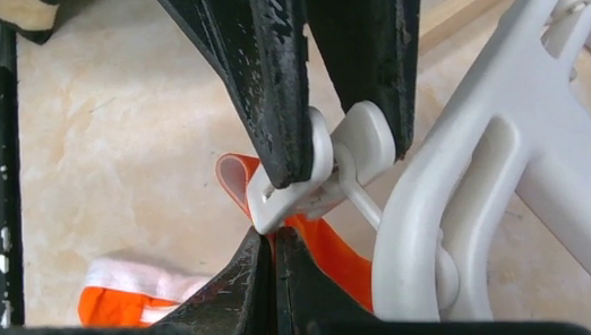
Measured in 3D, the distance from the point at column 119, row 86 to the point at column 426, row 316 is 302 mm.
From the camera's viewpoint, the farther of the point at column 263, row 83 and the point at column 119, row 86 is the point at column 119, row 86.
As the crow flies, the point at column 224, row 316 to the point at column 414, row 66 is 56 mm.
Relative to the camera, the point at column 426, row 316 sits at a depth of 82 mm.
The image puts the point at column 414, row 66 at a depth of 90 mm.
